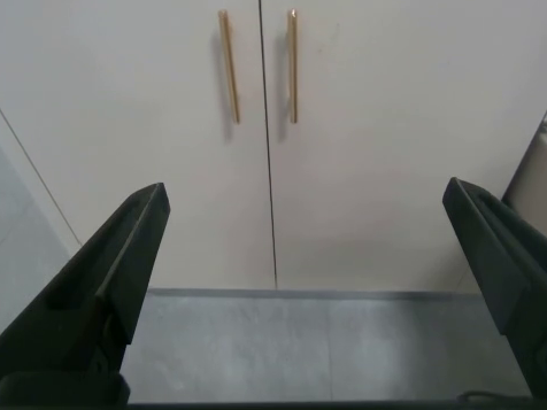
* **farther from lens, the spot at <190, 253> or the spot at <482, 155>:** spot at <190, 253>
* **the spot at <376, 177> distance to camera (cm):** 61
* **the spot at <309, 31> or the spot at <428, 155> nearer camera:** spot at <309, 31>
